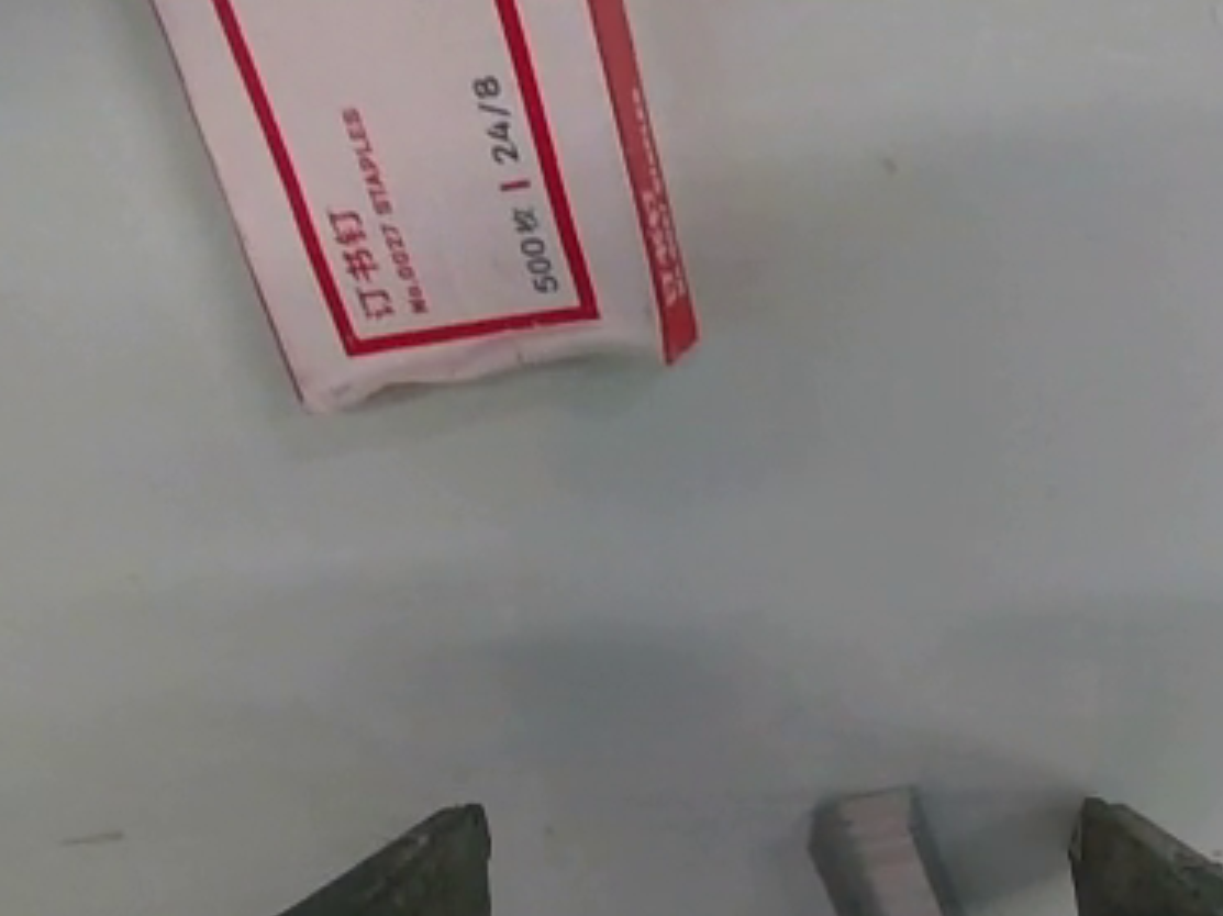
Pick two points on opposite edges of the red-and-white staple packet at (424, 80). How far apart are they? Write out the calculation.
True span ≈ 4.0 cm
Edges: (201, 131), (632, 34)
Span in the image = √((632 - 201)² + (131 - 34)²) = 442 px
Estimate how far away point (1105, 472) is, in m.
0.125
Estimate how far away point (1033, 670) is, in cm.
13.7
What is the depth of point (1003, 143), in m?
0.112
